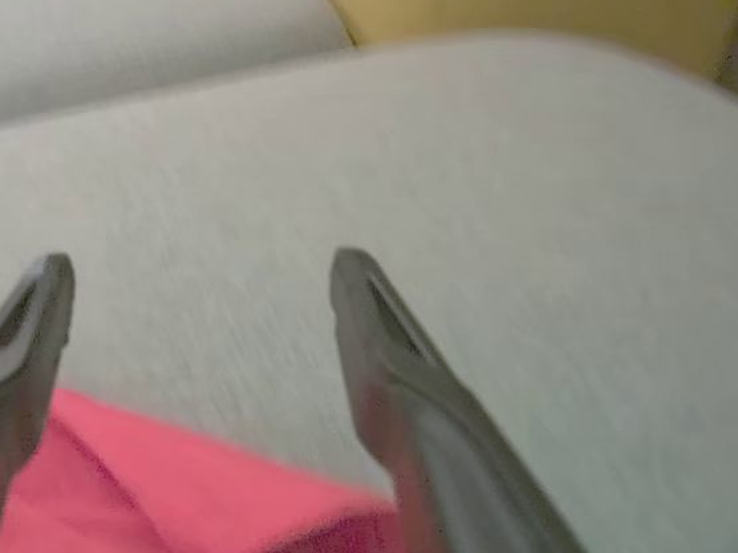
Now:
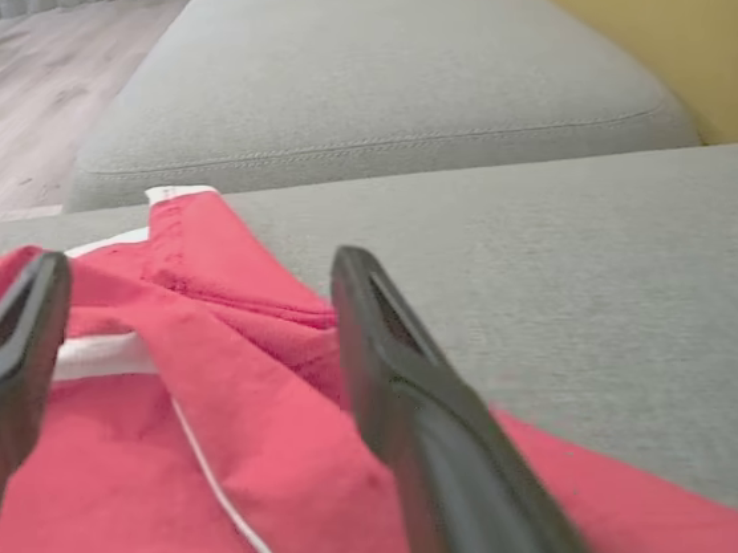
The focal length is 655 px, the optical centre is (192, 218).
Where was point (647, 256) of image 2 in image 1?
[237, 190]
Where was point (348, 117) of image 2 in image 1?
[10, 53]
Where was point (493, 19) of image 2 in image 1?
out of view
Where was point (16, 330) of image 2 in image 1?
on the gripper
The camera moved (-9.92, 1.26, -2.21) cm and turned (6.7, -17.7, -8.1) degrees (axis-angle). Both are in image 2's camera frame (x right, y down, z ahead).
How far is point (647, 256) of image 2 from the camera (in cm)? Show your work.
Match in image 1: (237, 190)
Lens distortion: small
Corrected for the turn = (237, 190) rotated by (-6.7, 17.7, 8.1) degrees = (450, 290)
Shift in x = 450 - 647 = -197 px
Pixels from centre = 450 - 192 = 258 px
Depth = (focal length * move right - pixels from centre * move ahead) / shift = (655 * (-9.92) - 258 * (-2.21)) / (-197) = (-6497.6 - (-570.18)) / (-197) = -5927.42 / (-197) = 30.1 cm
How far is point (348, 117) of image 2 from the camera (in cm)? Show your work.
Match in image 1: (10, 53)
Lens distortion: small
Corrected for the turn = (10, 53) rotated by (-6.7, 17.7, 8.1) degrees = (236, 128)
Shift in x = 236 - 348 = -112 px
Pixels from centre = 236 - 192 = 44 px
Depth = (focal length * move right - pixels from centre * move ahead) / shift = (655 * (-9.92) - 44 * (-2.21)) / (-112) = (-6497.6 - (-97.24)) / (-112) = -6400.36 / (-112) = 57.1 cm
